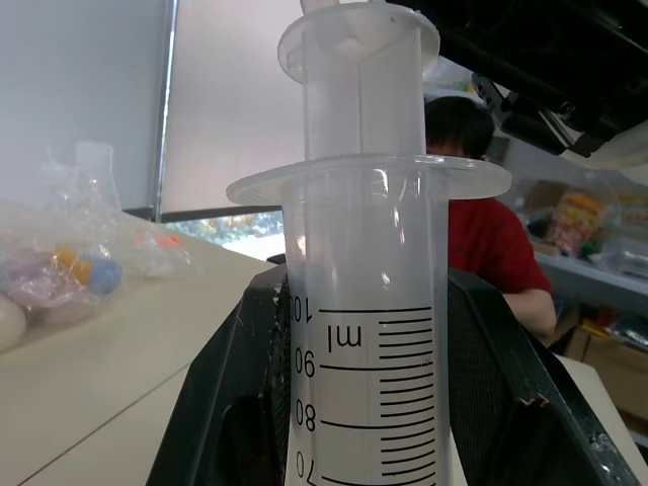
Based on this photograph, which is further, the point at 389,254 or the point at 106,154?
the point at 106,154

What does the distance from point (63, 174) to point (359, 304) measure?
19.33 inches

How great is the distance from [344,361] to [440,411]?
0.073 ft

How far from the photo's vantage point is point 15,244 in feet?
1.052

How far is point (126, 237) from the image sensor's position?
0.430 m

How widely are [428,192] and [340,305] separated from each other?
2.8 centimetres

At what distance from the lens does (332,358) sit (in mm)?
78

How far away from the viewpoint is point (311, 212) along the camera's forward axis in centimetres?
8.1

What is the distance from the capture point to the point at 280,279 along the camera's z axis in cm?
8.5

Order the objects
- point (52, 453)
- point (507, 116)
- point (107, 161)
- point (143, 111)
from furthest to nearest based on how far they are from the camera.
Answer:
1. point (143, 111)
2. point (107, 161)
3. point (52, 453)
4. point (507, 116)

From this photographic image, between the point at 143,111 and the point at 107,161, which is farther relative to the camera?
the point at 143,111

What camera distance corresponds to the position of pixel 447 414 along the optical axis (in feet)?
0.262

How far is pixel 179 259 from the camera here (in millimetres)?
467

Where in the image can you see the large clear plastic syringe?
(366, 303)

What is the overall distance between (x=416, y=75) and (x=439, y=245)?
3.5cm

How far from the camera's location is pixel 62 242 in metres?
0.349

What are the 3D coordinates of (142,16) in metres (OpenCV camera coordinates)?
(-0.348, -0.440, 0.753)

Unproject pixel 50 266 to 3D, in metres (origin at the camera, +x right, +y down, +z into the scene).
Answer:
(-0.219, 0.017, 0.316)
